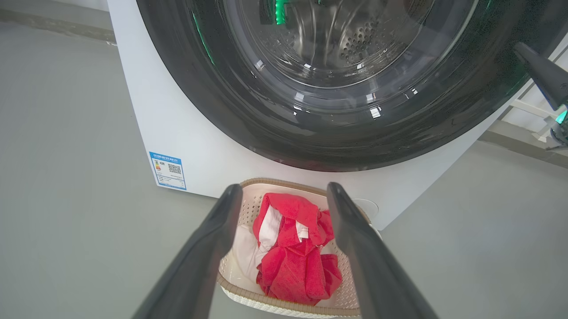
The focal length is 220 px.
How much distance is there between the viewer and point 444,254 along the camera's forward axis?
23.98 inches

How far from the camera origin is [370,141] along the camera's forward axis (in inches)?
13.86

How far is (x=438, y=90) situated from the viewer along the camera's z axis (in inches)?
12.13

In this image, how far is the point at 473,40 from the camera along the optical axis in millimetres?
266

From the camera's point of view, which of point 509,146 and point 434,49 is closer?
point 434,49

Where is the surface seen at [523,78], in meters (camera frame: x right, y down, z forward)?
(0.290, -0.112, 0.244)

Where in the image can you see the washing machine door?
(329,89)

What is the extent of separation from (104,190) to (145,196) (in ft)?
0.278

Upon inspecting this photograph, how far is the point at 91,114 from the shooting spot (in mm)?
586

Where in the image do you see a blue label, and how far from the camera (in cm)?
(167, 171), 47.0 cm

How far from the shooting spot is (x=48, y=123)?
0.527 meters

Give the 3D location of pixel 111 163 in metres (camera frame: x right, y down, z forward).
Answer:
(-0.422, -0.016, 0.509)

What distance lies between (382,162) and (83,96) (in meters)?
0.844

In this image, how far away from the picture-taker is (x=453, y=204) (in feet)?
2.585

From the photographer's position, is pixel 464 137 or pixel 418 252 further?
pixel 418 252

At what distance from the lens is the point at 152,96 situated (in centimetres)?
35.0

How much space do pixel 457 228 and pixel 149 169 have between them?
0.949 meters

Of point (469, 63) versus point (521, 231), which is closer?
point (469, 63)

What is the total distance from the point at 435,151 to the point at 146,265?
55.5 centimetres
